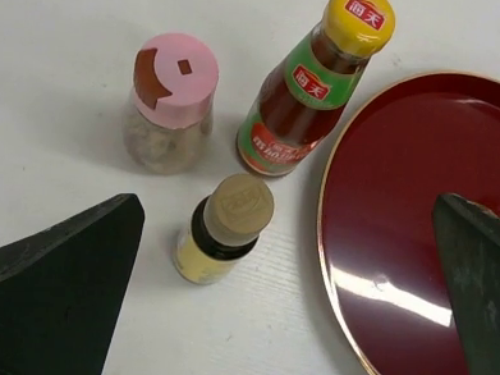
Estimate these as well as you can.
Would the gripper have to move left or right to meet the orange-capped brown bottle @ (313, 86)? Right
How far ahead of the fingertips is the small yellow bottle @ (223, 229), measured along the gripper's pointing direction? 3.4 cm
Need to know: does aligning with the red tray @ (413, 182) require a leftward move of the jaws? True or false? False
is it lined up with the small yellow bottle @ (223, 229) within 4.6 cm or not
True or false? False
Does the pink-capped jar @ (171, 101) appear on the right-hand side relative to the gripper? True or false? False
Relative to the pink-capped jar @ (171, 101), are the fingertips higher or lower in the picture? Lower
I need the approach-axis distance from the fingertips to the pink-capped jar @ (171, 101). 11.2 cm
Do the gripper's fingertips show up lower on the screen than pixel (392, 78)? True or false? True
